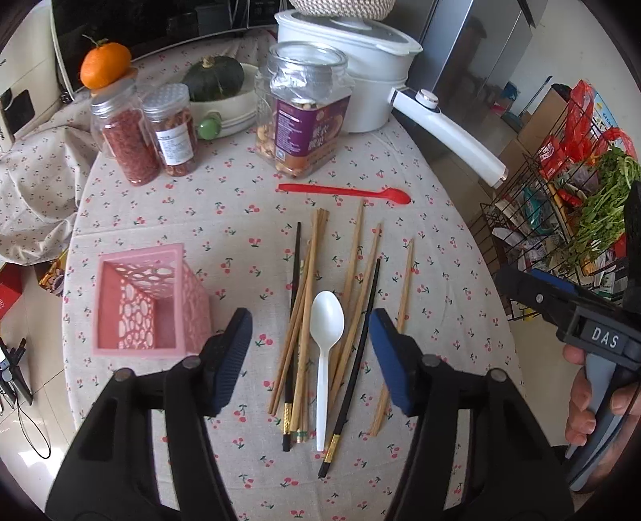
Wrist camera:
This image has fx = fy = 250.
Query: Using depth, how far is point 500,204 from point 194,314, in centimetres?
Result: 63.2 cm
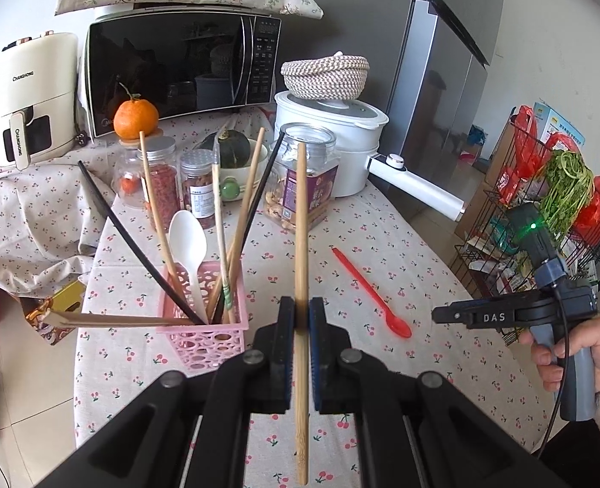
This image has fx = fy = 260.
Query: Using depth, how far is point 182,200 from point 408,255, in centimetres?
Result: 39.5 cm
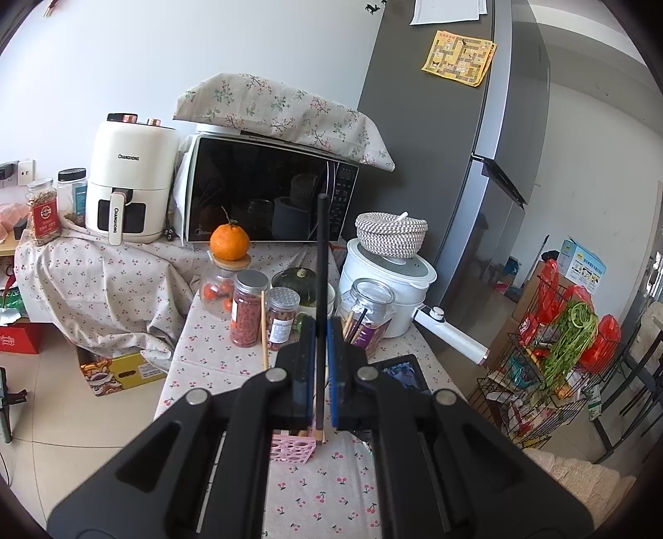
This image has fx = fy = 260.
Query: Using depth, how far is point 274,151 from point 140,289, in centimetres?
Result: 45.5 cm
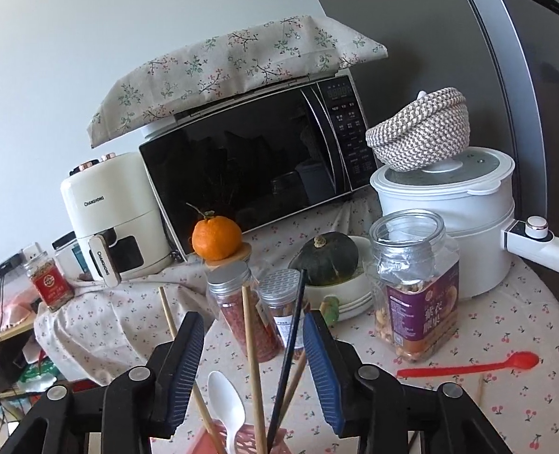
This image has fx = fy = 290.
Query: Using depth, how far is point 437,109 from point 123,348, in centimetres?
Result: 75.3 cm
